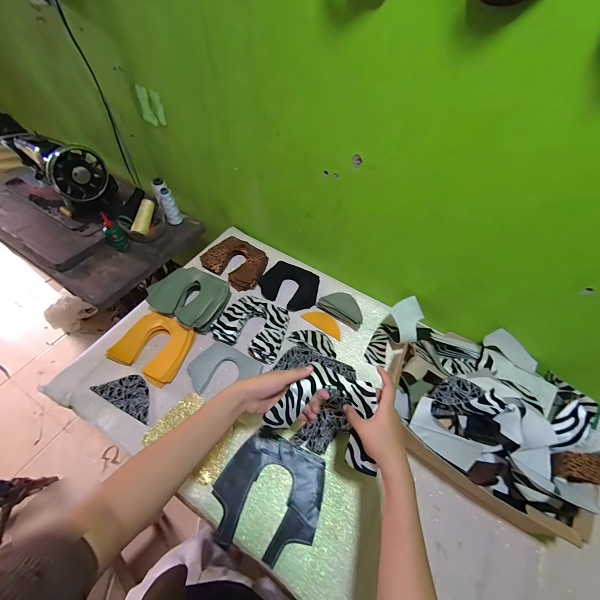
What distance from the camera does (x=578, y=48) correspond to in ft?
0.98

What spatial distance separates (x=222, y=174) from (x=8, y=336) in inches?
59.49

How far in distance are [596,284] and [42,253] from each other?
1.23 metres

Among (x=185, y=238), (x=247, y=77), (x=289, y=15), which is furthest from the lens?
(x=185, y=238)

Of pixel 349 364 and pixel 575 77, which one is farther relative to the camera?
pixel 349 364

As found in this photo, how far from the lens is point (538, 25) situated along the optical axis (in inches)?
11.95

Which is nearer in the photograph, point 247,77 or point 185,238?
point 247,77

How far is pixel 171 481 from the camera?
33.7 cm

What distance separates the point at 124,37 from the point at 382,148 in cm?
63.5

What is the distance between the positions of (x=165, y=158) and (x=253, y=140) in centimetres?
39.8

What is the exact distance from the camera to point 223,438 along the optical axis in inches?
21.35

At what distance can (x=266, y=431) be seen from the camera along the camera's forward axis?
1.782ft

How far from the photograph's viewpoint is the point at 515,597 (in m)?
0.44

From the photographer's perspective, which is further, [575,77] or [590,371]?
[590,371]

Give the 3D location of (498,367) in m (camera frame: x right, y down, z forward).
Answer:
(0.425, 0.144, 0.582)

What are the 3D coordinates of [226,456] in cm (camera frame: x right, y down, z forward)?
(-14.2, 30.2, 52.4)

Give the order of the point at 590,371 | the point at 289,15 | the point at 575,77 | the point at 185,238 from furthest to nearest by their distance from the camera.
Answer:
the point at 185,238
the point at 590,371
the point at 289,15
the point at 575,77

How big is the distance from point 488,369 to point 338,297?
0.36 metres

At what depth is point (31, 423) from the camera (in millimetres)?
1141

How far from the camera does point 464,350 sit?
2.060 ft

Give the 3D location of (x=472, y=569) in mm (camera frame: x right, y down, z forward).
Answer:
(284, 445, 449)

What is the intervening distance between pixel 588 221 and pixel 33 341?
200.2cm

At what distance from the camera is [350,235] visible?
2.127 feet
